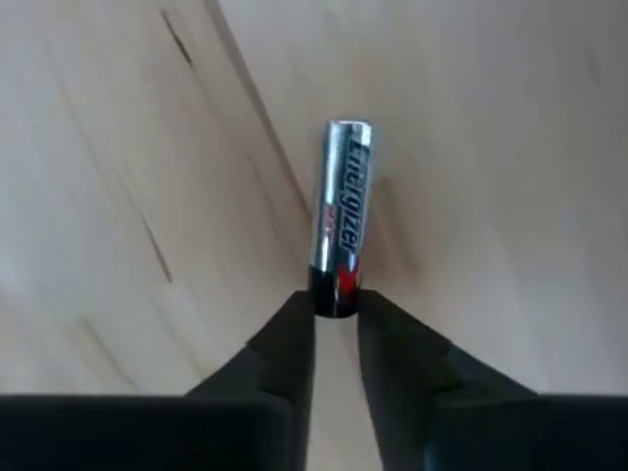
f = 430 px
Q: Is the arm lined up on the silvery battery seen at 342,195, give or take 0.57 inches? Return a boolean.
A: False
